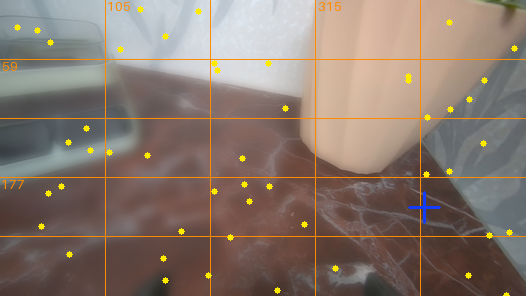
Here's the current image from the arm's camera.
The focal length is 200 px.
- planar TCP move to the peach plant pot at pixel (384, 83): right by 4.4 inches / up by 2.8 inches
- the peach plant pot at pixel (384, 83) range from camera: 7.2 inches
